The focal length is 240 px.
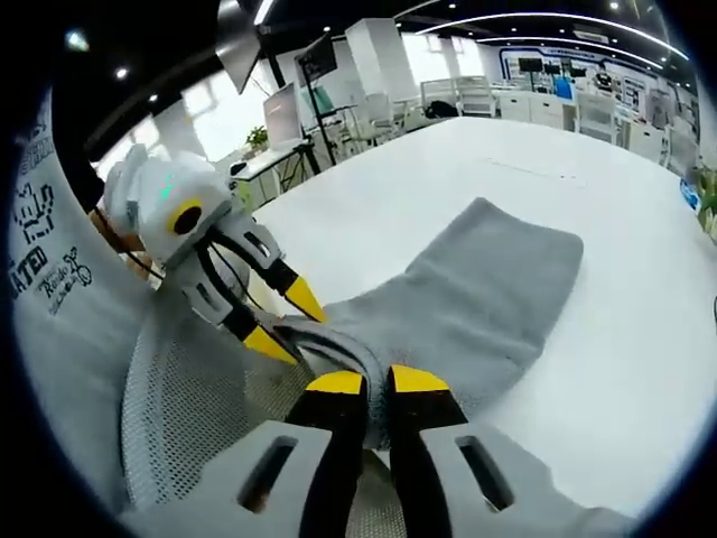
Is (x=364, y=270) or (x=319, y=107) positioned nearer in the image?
(x=364, y=270)

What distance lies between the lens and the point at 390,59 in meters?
3.273

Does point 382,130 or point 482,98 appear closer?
point 482,98

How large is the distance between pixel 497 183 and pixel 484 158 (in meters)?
0.161

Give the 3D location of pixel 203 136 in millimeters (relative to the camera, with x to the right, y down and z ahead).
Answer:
(-3038, -2275, 3058)

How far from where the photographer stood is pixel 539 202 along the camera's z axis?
34.4 cm

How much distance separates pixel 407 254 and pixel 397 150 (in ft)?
1.851

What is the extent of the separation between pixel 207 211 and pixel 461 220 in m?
0.309

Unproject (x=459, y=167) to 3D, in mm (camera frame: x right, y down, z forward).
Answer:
(222, -233, 527)

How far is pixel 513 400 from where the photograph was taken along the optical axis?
15.6cm

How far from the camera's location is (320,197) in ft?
1.988

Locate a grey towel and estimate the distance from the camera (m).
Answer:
[482,291], 0.235 m

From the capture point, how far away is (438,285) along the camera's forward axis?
0.848ft

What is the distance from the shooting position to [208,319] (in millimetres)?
150

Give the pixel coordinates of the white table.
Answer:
[627,336]

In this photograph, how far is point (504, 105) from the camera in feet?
6.640

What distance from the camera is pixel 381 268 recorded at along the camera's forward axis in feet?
1.098

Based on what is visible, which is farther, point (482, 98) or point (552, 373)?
point (482, 98)

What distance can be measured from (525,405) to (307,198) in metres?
0.651
